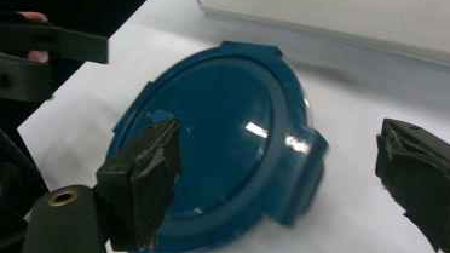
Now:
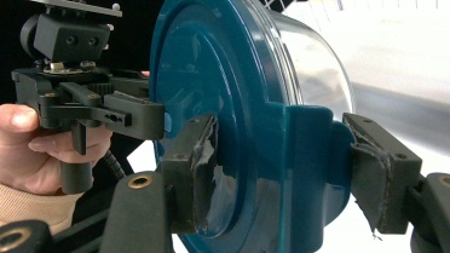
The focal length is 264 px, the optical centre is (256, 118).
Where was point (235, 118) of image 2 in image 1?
moved
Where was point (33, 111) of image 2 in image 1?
out of view
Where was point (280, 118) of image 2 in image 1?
moved
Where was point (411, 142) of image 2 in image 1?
[323, 82]
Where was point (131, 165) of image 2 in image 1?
[21, 137]
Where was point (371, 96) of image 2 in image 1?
[287, 35]
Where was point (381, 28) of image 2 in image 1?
out of view
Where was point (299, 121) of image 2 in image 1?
moved
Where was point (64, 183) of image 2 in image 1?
out of view
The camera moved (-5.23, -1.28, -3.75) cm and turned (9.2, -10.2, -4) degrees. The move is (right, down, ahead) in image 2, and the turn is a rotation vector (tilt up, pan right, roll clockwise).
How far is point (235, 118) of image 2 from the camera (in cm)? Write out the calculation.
In image 1: it moved, so can't triangulate
Depth by eye ≈ 8.8 cm
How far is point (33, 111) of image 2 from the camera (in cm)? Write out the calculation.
In image 1: out of view, so can't triangulate
Depth by eye ≈ 18.7 cm
